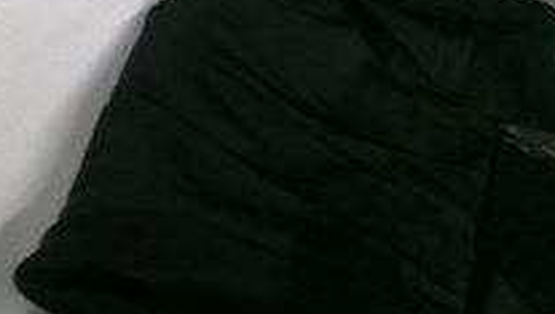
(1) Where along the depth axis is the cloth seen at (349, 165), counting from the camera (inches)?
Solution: 6.2
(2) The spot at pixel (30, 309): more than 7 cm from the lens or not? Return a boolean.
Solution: true
